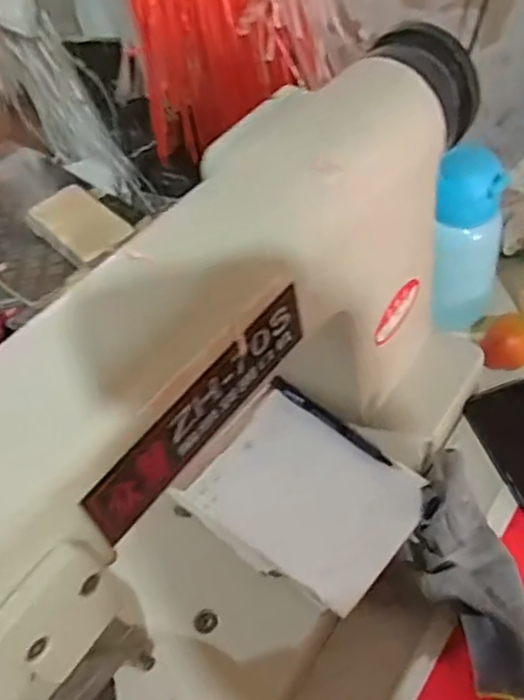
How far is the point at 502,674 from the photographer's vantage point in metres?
0.416

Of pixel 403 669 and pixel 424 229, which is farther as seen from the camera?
pixel 424 229

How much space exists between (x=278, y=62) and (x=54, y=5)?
558mm

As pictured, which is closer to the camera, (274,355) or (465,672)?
(274,355)

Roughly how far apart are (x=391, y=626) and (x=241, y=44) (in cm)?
76.6

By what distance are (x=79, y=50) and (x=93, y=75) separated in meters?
0.044

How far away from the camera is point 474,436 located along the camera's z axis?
1.900 feet

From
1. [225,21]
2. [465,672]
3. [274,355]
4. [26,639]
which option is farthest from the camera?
[225,21]

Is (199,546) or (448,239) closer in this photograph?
(199,546)

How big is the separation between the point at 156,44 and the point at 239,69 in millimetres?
112

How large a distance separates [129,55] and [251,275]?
776mm

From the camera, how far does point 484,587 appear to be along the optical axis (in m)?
0.480

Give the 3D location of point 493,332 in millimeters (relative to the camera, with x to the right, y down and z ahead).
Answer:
(229, -17, 626)

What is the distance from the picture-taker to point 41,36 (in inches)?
51.14

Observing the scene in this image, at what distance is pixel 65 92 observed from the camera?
4.523 ft

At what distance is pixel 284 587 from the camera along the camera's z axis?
0.460m

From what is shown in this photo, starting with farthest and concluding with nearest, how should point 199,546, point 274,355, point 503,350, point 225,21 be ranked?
point 225,21
point 503,350
point 199,546
point 274,355

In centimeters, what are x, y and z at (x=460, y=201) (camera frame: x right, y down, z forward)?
(18.2, -13.4, 59.4)

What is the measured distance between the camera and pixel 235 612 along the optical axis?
18.02 inches

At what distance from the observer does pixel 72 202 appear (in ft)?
4.403

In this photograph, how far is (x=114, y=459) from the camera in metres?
0.300

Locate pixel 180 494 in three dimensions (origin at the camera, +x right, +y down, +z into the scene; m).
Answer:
(-0.064, 0.117, 0.521)

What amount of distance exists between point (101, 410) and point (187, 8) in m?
0.756
